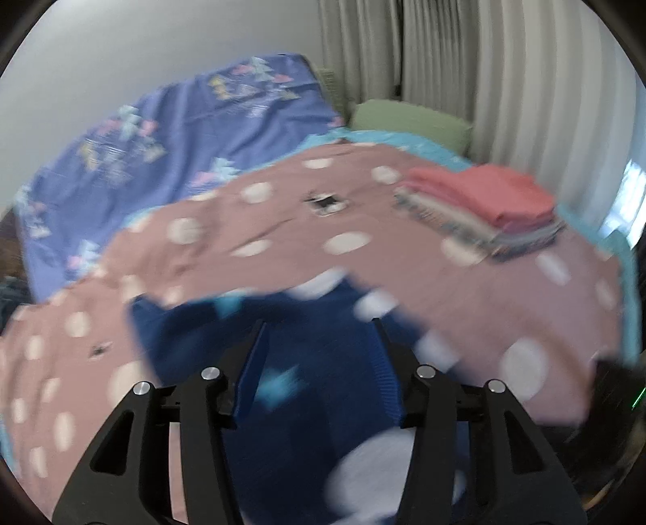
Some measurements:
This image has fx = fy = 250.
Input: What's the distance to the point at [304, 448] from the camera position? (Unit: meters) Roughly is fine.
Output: 0.13 m
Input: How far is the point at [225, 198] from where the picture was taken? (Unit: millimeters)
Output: 576 mm
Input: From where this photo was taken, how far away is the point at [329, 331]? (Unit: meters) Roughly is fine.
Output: 0.19 m
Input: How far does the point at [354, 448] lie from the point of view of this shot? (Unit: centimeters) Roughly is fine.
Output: 12 cm
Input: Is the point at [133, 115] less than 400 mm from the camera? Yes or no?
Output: no
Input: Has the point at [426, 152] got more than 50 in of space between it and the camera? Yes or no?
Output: no
